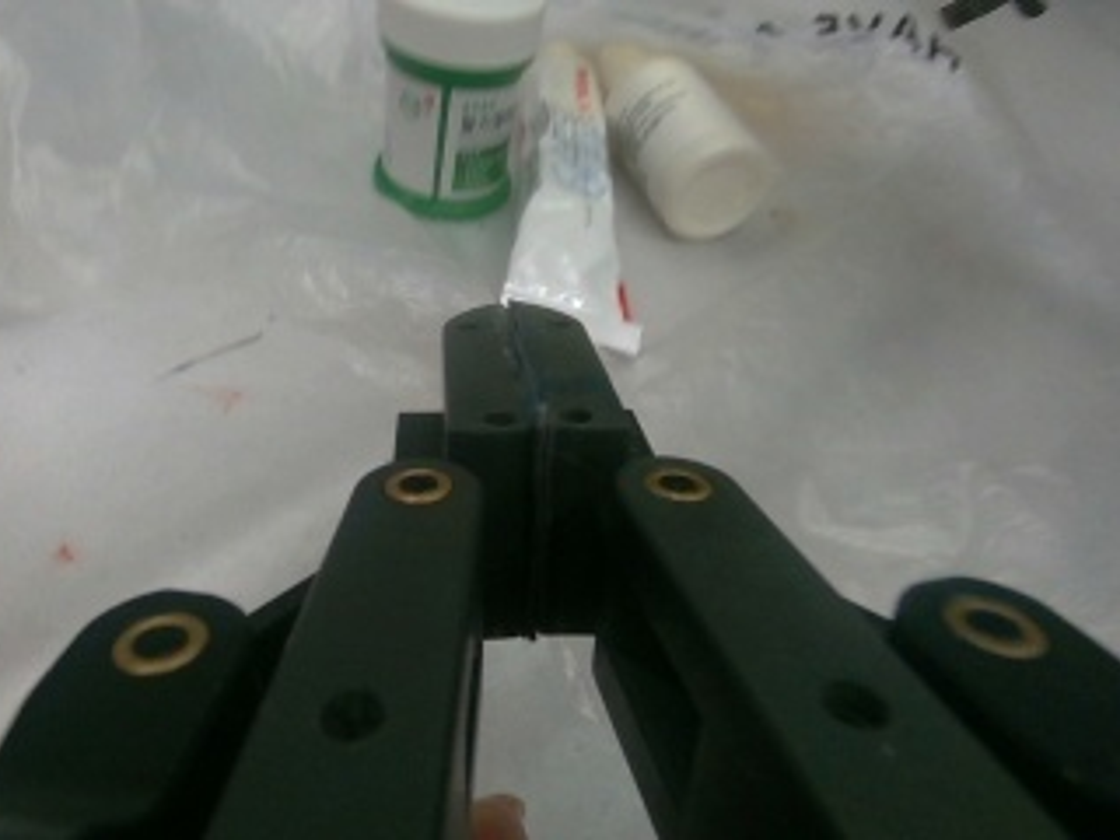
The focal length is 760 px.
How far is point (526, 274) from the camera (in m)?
0.185
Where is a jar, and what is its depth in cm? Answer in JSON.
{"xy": [456, 92], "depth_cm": 18.3}
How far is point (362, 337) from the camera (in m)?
0.172
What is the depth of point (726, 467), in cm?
16.2
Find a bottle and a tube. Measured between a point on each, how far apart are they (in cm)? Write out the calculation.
Bottle: pixel (684, 145), depth: about 20.9 cm
Tube: pixel (565, 211), depth: about 19.7 cm
Difference across the image: about 4.1 cm
Depth difference = 20.9 - 19.7 = 1.2 cm
Straight-line distance = sqrt(difference across the image^2 + depth difference^2) = sqrt(4.1^2 + 1.2^2) = 4.3 cm
